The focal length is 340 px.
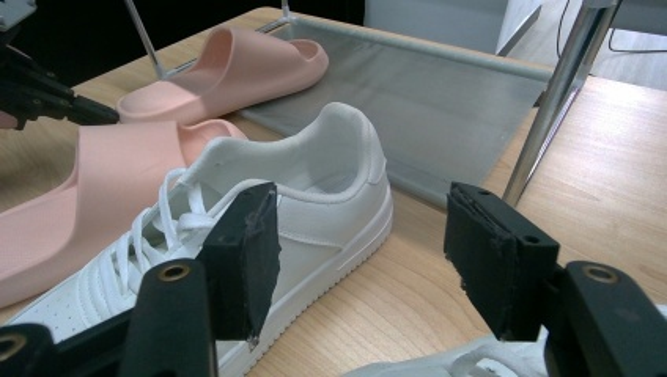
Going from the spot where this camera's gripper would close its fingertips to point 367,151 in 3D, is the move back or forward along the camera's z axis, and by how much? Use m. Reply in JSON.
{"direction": "forward", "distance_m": 0.102}

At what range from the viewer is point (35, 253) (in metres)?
0.257

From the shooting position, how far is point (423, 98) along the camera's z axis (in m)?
0.403

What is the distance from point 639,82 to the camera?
152.9 centimetres

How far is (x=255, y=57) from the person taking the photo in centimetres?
38.5

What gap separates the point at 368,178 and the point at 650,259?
21.2cm

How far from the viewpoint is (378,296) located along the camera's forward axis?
238 mm

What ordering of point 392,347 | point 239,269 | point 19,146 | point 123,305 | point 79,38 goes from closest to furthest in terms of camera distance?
point 239,269 < point 123,305 < point 392,347 < point 19,146 < point 79,38

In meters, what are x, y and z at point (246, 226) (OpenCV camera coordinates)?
(-0.019, 0.009, 0.076)

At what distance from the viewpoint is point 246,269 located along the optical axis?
0.071 m

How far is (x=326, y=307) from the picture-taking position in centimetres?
23.6

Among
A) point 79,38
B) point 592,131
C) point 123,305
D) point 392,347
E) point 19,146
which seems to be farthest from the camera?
point 79,38

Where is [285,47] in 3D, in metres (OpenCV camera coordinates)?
(-0.057, -0.168, 0.410)

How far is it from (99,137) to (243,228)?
25.3 cm

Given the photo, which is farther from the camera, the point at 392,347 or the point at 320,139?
the point at 320,139

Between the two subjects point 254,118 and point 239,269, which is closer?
point 239,269

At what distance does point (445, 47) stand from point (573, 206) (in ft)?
0.952

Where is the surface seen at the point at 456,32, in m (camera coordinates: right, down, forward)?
(0.615, -0.773, 1.686)

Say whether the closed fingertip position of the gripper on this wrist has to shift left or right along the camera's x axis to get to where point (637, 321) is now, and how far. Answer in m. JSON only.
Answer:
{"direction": "right", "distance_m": 0.038}

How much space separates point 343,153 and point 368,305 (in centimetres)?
10.9

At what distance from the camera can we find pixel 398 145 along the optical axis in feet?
1.136

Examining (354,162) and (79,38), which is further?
(79,38)

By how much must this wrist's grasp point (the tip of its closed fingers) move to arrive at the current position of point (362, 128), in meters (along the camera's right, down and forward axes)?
(0.010, -0.045, 0.104)

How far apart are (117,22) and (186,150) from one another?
104.1 centimetres

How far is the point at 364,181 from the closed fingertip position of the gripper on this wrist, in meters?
0.101

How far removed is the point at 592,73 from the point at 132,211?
6.657ft

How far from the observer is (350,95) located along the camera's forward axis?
1.380ft
